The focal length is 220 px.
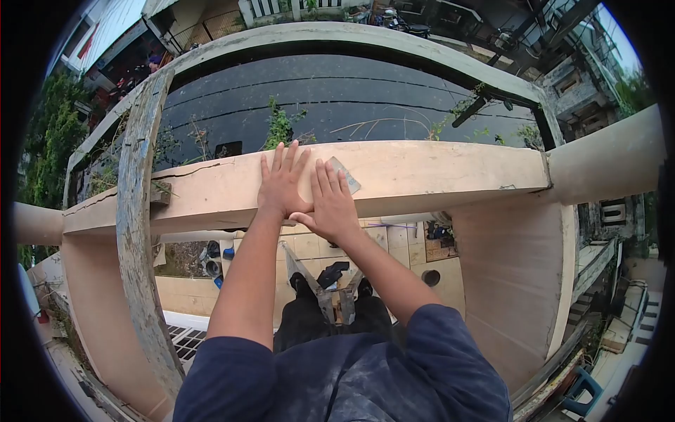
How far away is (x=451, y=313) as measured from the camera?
331 millimetres

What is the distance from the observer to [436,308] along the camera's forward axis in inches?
13.71

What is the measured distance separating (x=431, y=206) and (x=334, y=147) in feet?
4.620

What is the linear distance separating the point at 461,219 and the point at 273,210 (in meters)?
1.389

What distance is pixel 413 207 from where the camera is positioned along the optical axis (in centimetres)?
192.1

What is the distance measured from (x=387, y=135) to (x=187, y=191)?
764 mm

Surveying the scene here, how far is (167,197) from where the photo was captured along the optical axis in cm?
44.4

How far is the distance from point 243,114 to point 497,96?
134.5 centimetres

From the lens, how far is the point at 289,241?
362.8 cm

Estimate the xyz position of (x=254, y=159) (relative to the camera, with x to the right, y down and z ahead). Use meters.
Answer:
(-0.221, -0.128, 0.487)

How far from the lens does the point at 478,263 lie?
1160 millimetres

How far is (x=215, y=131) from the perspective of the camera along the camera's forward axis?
804mm

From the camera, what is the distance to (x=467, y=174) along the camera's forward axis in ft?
1.685

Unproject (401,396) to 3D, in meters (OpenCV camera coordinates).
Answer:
(0.070, 0.225, 0.183)

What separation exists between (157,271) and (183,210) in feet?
16.002

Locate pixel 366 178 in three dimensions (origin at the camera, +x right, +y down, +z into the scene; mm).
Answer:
(51, -75, 492)

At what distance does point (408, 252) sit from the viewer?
3.906m

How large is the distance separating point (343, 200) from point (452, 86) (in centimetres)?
95.6
